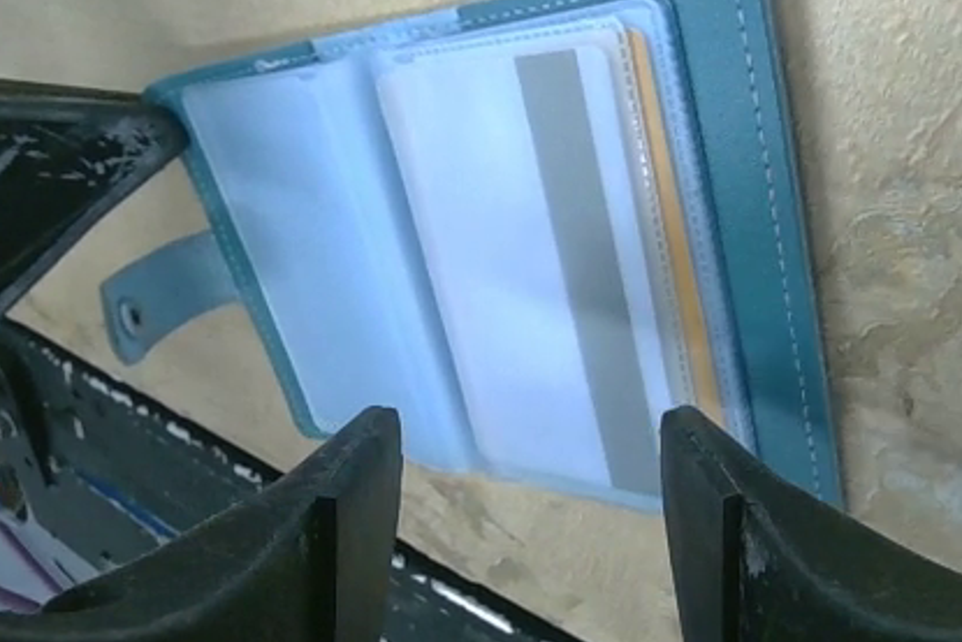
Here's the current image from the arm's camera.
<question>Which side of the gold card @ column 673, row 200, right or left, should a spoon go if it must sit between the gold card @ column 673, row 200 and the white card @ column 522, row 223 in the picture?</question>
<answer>left</answer>
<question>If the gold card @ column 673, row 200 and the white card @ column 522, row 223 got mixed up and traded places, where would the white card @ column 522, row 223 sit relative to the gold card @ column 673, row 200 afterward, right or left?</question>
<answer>right</answer>
